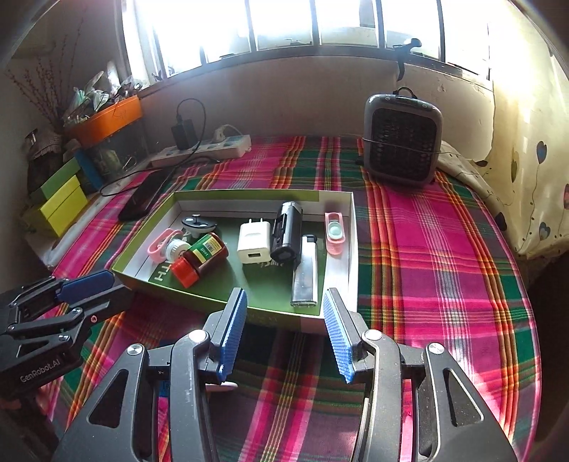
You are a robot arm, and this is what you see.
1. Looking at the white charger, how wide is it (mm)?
The white charger: about 32 millimetres.
